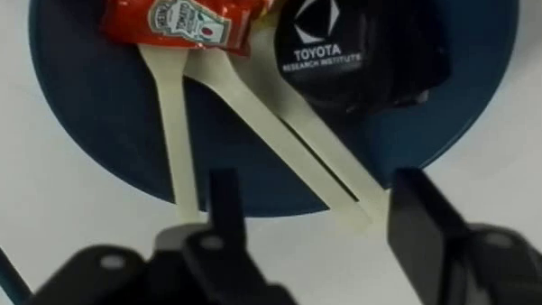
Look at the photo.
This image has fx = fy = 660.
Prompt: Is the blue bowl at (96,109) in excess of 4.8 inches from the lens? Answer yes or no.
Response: yes

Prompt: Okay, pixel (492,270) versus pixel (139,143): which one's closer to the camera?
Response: pixel (492,270)

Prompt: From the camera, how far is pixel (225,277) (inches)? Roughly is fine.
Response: 4 inches

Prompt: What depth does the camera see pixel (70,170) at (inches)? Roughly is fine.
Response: 15 inches

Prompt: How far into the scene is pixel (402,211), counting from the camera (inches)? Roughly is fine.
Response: 6 inches

